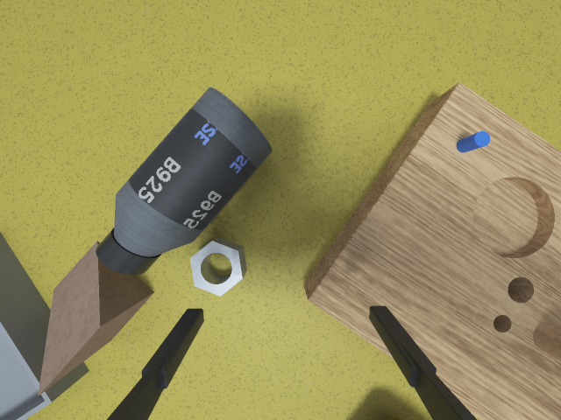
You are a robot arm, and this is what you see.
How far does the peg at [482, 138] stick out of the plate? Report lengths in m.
0.011 m
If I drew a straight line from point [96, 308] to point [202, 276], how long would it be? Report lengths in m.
0.056 m
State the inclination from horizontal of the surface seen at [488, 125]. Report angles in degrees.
0 deg
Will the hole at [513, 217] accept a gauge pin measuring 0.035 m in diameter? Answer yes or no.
yes
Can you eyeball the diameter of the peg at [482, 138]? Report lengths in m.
0.009 m
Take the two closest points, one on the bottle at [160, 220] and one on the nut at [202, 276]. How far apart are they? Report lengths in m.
0.007 m
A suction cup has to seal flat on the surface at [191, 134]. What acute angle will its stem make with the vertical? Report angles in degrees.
10 deg
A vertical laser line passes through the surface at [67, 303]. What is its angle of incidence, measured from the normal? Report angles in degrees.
37 deg
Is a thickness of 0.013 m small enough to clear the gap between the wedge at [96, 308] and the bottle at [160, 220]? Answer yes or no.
yes
